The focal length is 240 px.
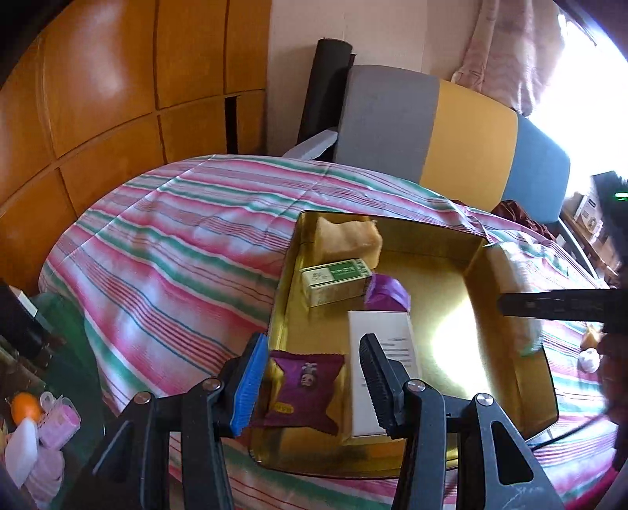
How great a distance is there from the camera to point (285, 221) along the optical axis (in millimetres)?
357

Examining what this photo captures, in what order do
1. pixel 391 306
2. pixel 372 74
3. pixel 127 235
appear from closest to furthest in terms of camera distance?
pixel 391 306
pixel 127 235
pixel 372 74

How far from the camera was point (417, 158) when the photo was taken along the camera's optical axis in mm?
811

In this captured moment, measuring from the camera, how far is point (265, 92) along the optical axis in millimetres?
1018

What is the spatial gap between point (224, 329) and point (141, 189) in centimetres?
46.6

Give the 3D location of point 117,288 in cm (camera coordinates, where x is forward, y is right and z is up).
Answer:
(23.8, -25.3, -1.9)

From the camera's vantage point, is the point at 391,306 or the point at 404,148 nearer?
the point at 391,306

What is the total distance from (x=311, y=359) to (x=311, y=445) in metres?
0.073

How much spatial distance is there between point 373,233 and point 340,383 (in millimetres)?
167

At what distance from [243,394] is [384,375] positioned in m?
0.051

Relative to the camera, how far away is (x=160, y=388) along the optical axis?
0.556 feet

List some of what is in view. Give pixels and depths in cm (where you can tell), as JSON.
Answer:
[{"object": "purple snack packet", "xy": [304, 386], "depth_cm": 15.8}, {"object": "striped cloth", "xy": [176, 255], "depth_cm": 29.2}, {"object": "tan paper packet", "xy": [345, 239], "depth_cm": 26.2}, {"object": "white box", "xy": [398, 337], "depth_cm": 16.5}, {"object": "green-and-white box", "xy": [333, 282], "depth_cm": 23.7}, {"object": "gold tin tray", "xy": [510, 376]}]

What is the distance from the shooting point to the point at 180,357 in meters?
0.195

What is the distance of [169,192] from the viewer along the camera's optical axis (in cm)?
42.7

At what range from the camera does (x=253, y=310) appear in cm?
24.5

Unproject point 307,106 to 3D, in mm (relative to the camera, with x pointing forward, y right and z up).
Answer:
(916, -24, 771)

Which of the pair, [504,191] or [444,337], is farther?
[504,191]

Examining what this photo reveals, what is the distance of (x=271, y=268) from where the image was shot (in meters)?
0.288
